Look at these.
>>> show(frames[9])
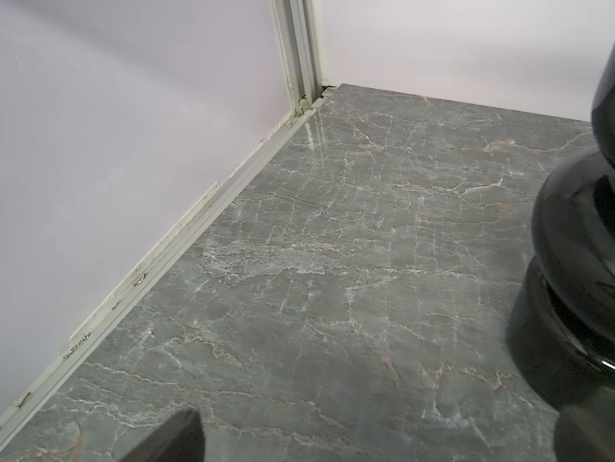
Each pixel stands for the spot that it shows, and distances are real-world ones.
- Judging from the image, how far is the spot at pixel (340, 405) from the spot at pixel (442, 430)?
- about 5.5 cm
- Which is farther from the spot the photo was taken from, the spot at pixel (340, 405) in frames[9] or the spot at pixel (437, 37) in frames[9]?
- the spot at pixel (437, 37) in frames[9]
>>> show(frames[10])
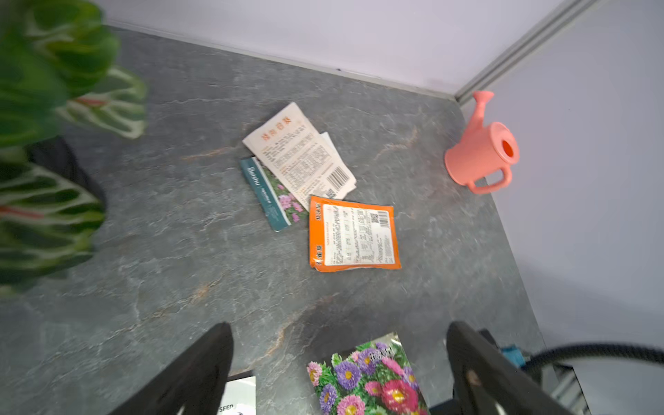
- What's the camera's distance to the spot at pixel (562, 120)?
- about 54.2 cm
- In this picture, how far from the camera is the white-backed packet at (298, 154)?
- about 39.1 cm
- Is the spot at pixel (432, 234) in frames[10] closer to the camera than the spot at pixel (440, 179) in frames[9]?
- no
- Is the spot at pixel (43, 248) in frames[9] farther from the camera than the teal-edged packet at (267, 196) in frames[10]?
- no
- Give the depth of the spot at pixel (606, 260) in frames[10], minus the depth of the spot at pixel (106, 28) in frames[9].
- 21.1 cm
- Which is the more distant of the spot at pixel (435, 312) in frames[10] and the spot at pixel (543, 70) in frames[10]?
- the spot at pixel (543, 70) in frames[10]
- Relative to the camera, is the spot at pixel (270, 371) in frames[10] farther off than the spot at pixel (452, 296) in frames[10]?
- no
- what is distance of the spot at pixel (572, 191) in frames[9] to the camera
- about 13.5 cm
